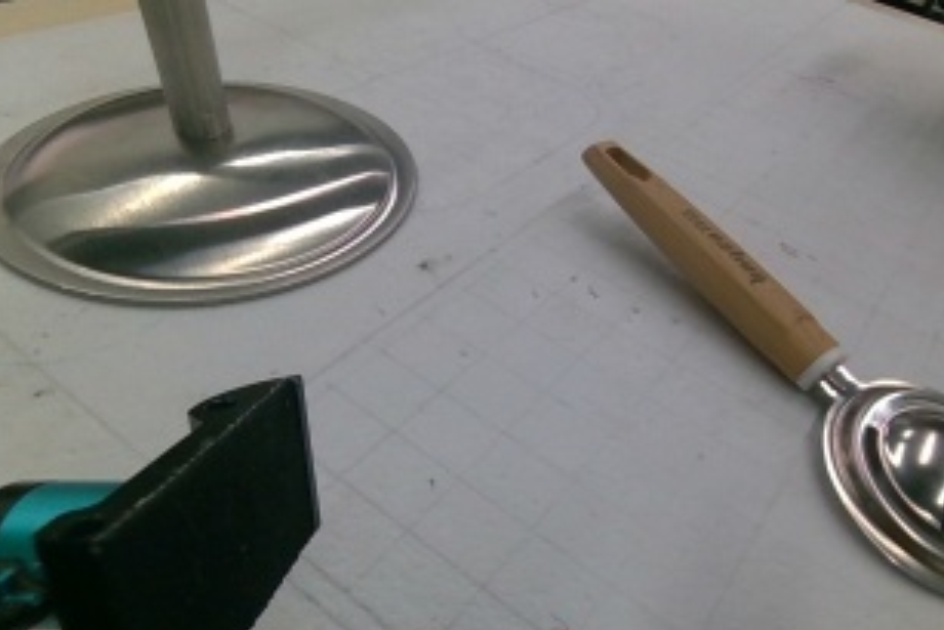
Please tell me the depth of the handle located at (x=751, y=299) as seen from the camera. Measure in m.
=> about 0.219 meters
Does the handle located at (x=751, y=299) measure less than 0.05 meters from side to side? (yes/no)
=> yes
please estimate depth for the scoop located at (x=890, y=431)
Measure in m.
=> about 0.200 meters
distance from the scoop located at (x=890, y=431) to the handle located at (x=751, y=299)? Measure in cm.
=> about 5.9 centimeters
